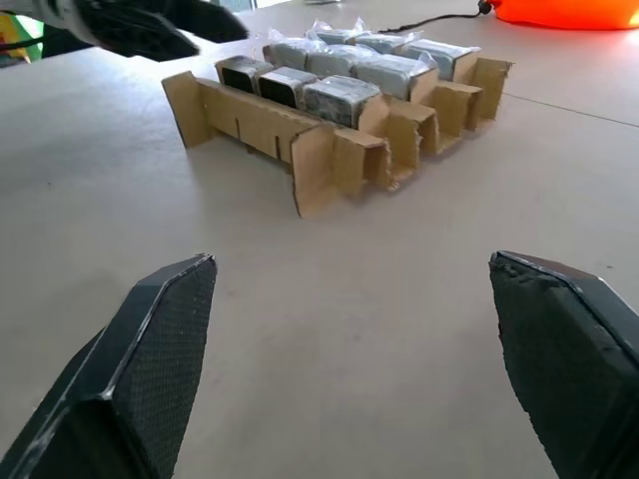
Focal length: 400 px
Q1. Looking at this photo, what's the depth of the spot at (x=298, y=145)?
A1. Roughly 19.5 cm.

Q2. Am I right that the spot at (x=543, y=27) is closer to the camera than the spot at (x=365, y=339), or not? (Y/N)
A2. N.

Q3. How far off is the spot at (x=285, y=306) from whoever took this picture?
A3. Roughly 16.7 cm.

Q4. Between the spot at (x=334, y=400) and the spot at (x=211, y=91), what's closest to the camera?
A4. The spot at (x=334, y=400).

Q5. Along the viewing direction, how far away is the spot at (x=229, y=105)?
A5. Roughly 27.2 cm.

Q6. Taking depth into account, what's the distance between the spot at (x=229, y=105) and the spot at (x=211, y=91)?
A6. Roughly 2.1 cm.

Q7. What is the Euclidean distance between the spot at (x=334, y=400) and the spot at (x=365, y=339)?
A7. Roughly 2.7 cm.

